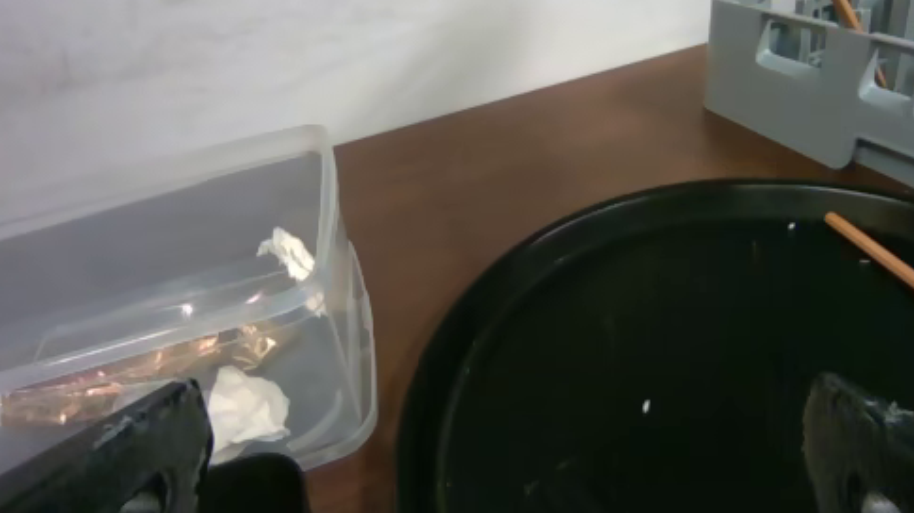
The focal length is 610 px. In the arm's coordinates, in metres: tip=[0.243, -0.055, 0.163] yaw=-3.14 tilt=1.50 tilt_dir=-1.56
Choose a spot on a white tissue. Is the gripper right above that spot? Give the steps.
White tissue: pixel (247, 400)
Going straight down, the gripper lands: below the image
Offset right in the image: about -0.146 m
Offset up in the image: about 0.134 m
Image right, in the arm's axes = (cos(yaw), sin(yaw)) = (cos(-3.14), sin(-3.14)) = (-1.000, -0.002)
Image up, in the arm's axes = (-sin(yaw), cos(yaw)) = (0.002, -1.000)
Move = offset right * image right + offset up * image up = -0.146 * (-1.000, -0.002) + 0.134 * (0.002, -1.000) = (0.146, -0.134) m
Target = tip + move = (0.243, -0.055) + (0.146, -0.134) = (0.389, -0.189) m
Distance to move = sqrt(0.146^2 + (-0.134)^2) = 0.198 m
Lined up (within 0.02 m)? 0.198 >= 0.02, so no
